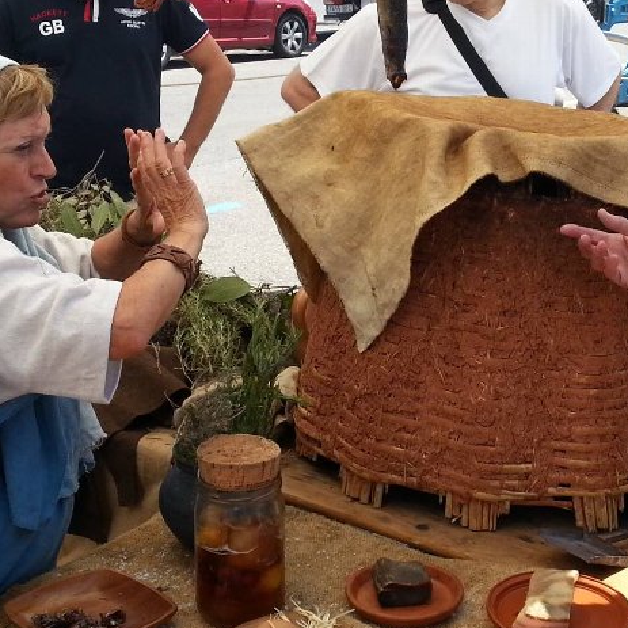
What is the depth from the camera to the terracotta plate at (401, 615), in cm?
189.2
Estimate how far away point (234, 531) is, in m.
1.819
